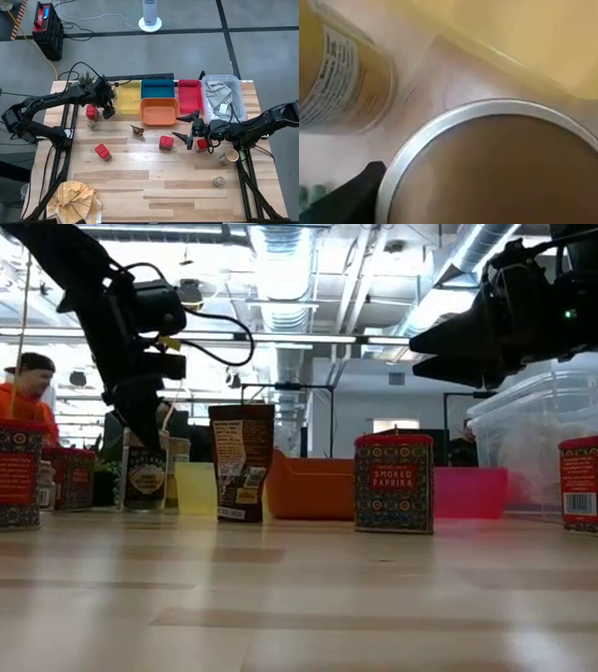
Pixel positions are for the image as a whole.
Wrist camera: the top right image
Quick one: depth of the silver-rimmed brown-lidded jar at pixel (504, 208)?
7.6 cm
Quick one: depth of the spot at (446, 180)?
7.8 cm
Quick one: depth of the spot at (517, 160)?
7.8 cm
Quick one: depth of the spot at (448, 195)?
7.8 cm
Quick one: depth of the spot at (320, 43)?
11.8 cm
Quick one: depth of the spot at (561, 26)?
20.5 cm
